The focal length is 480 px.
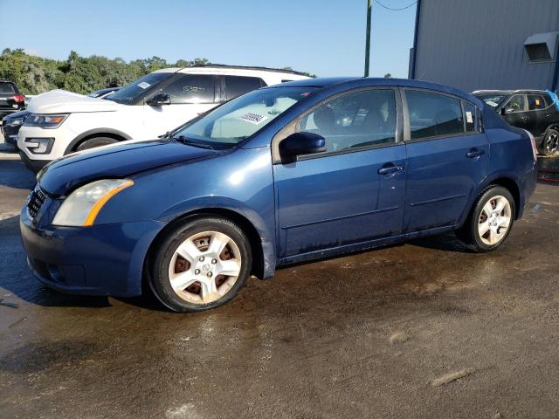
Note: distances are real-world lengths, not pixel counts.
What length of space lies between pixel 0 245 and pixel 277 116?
3.02 meters

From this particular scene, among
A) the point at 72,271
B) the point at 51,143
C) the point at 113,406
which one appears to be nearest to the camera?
the point at 113,406

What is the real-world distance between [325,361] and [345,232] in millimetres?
1229

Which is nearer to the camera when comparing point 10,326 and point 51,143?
point 10,326

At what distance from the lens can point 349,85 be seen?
3.84 meters

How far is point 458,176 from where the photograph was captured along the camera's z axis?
415cm

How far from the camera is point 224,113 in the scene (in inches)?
165

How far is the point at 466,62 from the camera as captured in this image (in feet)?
76.2

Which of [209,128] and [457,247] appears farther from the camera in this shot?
[457,247]

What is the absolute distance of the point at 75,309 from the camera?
130 inches

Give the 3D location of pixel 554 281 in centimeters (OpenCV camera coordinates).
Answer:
(222, 58, 391)

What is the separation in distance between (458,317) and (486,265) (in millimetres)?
1217

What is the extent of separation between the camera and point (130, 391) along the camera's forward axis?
241 cm

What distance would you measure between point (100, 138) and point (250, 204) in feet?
14.0

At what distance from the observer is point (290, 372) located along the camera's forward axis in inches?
102

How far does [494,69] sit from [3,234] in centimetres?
2223

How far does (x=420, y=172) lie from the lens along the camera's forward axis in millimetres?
3932

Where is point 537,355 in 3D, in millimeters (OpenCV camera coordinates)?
(1488, 843, 2787)

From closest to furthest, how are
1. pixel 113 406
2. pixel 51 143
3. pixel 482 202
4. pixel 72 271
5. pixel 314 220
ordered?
pixel 113 406 < pixel 72 271 < pixel 314 220 < pixel 482 202 < pixel 51 143

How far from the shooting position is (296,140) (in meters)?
3.31

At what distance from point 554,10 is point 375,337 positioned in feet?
70.4

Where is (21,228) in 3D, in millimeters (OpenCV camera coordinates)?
(-1759, 128, 3295)

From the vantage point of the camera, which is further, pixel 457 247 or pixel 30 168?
pixel 30 168
